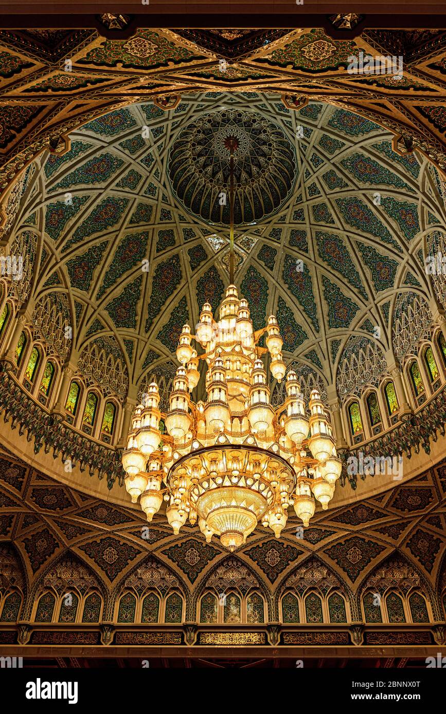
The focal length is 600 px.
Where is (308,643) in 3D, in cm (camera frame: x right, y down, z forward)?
(172, 574, 1200)

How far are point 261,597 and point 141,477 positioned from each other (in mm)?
6465

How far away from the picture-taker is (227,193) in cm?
1432

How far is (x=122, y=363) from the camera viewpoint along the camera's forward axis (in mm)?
13758

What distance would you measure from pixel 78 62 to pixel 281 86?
2.22 m

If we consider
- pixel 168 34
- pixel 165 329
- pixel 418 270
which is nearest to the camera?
pixel 168 34

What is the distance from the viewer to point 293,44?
235 inches

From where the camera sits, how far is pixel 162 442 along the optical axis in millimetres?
8336

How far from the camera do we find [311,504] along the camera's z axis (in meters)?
7.85

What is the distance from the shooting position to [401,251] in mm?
12391

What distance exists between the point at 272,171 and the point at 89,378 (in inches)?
248

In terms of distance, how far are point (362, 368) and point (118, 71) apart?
8.76 meters

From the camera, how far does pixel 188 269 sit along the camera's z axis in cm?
1428

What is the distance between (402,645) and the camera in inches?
461

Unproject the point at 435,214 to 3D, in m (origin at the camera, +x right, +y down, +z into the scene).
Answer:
(3.90, -2.61, 11.03)

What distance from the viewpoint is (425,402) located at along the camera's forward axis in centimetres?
1134

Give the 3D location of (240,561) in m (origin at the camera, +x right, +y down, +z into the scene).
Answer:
(0.38, 4.43, 13.02)

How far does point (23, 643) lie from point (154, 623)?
2555 millimetres

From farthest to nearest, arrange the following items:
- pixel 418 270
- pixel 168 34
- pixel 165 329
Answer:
pixel 165 329 → pixel 418 270 → pixel 168 34

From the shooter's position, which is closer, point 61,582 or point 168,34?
point 168,34

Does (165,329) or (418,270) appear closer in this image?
(418,270)

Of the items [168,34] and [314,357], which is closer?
[168,34]

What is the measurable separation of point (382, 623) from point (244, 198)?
9811 mm
